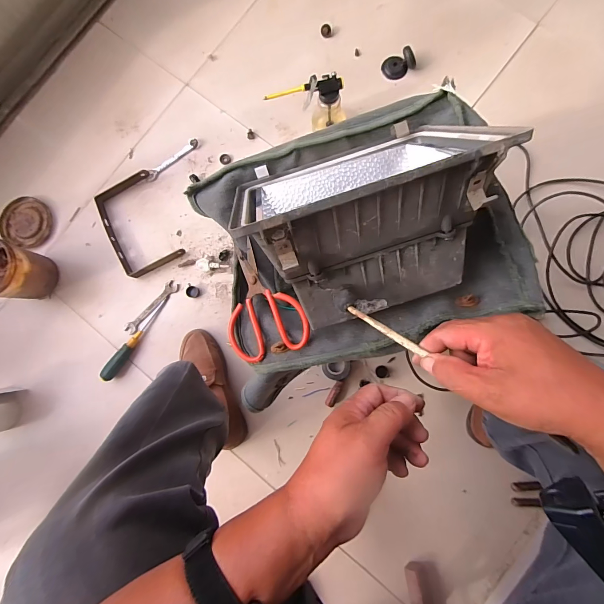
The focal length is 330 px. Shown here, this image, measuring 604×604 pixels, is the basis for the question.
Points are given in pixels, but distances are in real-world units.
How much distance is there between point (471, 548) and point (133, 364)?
2.644 ft

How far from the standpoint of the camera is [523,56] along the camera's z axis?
768 mm

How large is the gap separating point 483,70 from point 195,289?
84.2cm

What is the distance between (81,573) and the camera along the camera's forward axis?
0.247 meters

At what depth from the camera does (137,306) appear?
76.5 cm

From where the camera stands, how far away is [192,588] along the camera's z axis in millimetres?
217

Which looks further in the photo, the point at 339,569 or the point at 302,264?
the point at 339,569

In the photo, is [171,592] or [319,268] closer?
[171,592]

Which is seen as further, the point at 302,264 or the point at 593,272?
the point at 593,272

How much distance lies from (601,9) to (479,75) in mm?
313

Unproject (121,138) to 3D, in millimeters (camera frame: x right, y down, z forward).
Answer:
(-434, -393, 792)

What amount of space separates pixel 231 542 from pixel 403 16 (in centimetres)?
103.8

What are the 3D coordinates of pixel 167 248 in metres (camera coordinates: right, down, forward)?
(-0.314, -0.124, 0.768)

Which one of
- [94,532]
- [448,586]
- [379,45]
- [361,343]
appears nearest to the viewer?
[94,532]

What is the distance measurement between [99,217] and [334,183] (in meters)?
0.643

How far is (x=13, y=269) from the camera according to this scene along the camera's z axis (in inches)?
26.09

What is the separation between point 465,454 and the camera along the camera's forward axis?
0.685 metres

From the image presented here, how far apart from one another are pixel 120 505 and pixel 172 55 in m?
0.942

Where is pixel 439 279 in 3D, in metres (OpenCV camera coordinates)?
(0.156, -0.026, 0.375)

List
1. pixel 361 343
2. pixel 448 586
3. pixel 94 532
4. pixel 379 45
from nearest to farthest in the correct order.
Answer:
pixel 94 532 < pixel 361 343 < pixel 448 586 < pixel 379 45

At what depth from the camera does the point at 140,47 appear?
2.661ft

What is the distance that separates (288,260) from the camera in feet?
1.018

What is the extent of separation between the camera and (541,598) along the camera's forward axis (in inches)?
12.39
